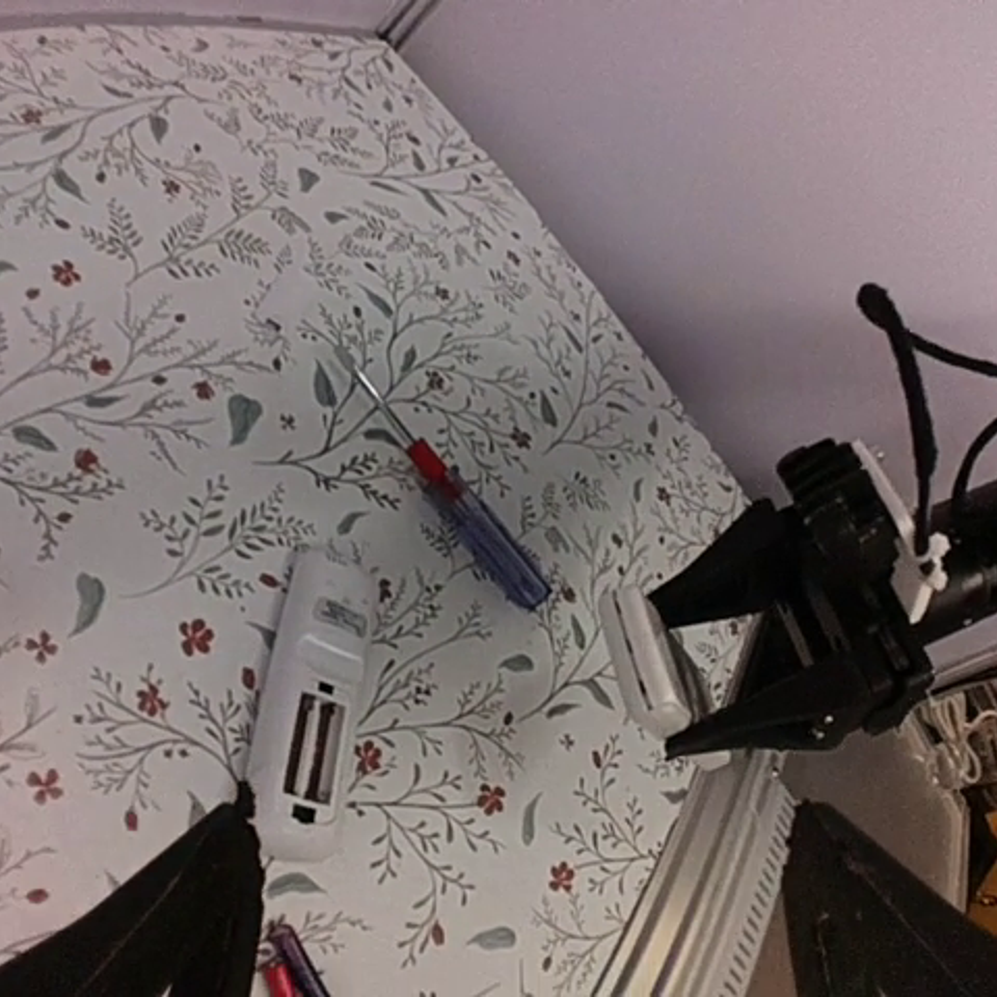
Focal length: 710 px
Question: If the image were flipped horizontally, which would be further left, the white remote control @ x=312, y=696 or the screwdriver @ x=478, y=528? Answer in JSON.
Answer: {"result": "the screwdriver"}

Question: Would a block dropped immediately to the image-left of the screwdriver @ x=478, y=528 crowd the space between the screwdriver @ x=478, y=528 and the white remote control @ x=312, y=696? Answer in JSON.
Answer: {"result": "yes"}

